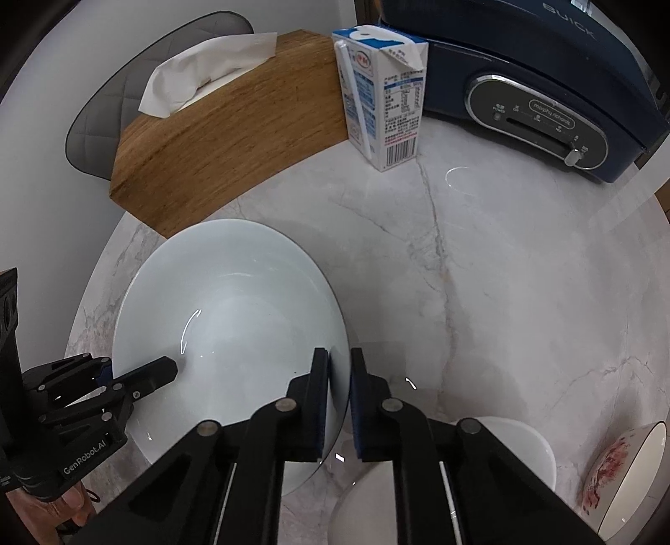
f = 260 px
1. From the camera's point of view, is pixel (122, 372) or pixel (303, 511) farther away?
Pixel (303, 511).
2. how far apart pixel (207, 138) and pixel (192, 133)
Roughly 15 mm.
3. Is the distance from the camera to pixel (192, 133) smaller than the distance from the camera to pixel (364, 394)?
No.
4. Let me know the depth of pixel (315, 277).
Roughly 130 mm.
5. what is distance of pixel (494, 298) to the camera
Roughly 169 mm.
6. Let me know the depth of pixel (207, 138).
Roughly 167 mm.
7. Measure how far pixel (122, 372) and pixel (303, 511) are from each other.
Roughly 170 mm.
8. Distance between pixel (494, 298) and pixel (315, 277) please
Roughly 138 mm.
